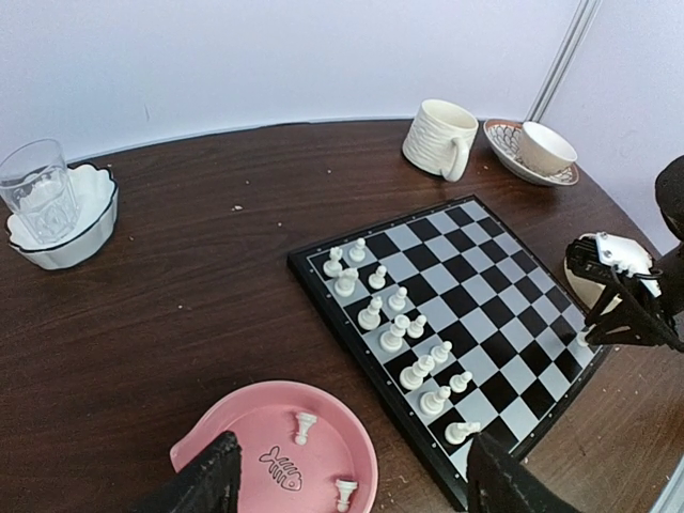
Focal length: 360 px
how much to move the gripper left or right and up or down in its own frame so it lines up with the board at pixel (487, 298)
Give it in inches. 5.5 in to the right, 3.6 in down.
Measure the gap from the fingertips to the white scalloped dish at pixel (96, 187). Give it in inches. 16.2 in.
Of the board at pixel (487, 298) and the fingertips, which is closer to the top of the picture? The board at pixel (487, 298).
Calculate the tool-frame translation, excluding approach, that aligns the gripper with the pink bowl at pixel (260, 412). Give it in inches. 2.8 in to the left, 4.6 in down.
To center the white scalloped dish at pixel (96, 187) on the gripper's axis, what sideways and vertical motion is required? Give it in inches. 11.8 in to the left, 1.2 in up.
